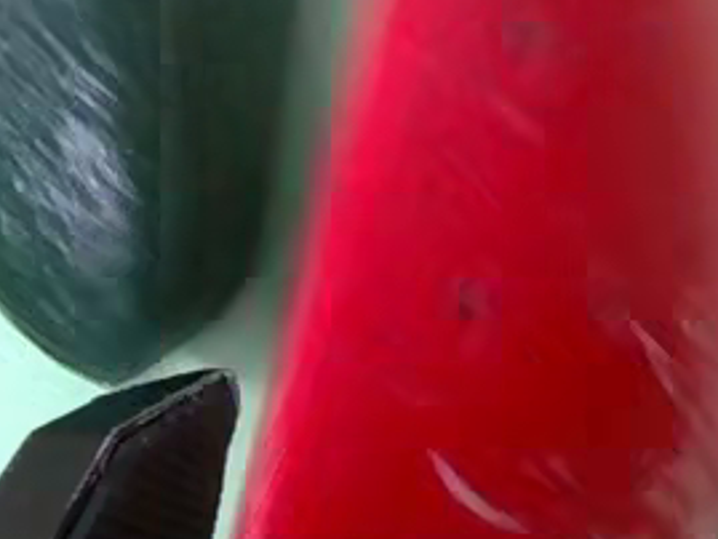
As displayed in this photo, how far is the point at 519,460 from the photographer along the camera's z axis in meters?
0.081

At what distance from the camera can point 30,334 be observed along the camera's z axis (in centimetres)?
11.4

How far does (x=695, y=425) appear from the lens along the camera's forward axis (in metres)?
0.087

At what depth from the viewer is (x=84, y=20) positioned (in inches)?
3.90

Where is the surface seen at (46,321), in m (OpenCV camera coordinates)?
(-0.032, 0.006, 0.113)

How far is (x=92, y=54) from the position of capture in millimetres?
100

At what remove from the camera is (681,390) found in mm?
86

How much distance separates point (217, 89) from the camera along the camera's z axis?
0.345 feet

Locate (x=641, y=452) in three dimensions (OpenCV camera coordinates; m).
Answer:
(0.023, 0.015, 0.084)

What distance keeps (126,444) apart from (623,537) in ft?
0.131

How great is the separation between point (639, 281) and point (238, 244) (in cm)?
4.3

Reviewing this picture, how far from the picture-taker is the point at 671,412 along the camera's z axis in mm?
85

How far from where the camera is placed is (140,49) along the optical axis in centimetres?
10.0

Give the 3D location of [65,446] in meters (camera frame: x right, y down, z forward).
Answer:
(-0.021, 0.013, 0.078)
